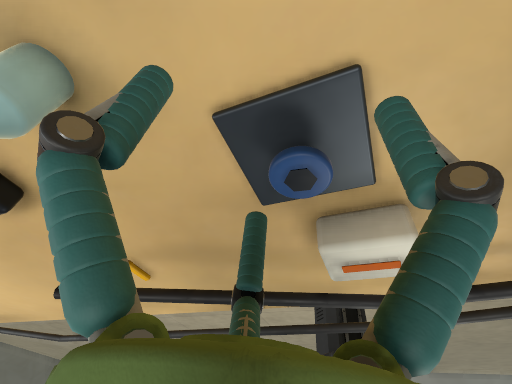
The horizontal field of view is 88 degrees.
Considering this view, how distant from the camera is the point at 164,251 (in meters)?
0.42

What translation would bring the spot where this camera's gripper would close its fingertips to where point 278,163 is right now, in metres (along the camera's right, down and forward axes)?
(0.013, -0.003, 0.086)

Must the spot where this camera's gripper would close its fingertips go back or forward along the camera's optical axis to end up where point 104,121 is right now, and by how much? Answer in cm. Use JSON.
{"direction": "back", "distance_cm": 5.3}

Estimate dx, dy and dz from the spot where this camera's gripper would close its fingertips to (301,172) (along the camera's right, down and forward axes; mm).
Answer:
(31, 4, 86)

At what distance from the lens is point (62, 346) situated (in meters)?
5.33

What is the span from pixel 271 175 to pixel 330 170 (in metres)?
0.05

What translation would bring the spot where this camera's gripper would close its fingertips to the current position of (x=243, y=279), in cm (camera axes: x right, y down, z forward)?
(-1.2, 6.5, 0.8)

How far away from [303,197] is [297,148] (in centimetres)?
5.0

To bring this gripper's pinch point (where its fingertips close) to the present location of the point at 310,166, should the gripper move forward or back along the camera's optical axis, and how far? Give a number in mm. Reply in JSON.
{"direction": "forward", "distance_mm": 84}

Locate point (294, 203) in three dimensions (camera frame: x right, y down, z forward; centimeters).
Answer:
(4.5, 1.3, 30.9)

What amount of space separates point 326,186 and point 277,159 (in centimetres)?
4.9

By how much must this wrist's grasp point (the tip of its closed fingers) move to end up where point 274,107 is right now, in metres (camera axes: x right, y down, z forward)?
(0.010, -0.048, 0.088)

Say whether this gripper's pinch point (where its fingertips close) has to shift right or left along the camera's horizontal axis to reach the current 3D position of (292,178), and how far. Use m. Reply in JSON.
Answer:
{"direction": "right", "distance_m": 0.025}

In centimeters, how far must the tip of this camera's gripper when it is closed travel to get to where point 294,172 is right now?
9.1

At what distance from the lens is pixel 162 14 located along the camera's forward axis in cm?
18.3

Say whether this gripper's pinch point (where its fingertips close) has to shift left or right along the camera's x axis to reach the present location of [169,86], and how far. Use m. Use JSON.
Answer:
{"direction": "left", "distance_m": 0.039}

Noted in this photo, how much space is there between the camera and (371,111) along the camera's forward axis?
21.9 cm

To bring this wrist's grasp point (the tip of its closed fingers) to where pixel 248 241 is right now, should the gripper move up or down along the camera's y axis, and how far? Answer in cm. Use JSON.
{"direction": "down", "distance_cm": 4.8}

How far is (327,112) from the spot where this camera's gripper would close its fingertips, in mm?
110

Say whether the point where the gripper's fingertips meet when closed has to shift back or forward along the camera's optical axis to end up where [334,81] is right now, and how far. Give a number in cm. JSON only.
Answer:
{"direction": "forward", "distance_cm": 6.8}
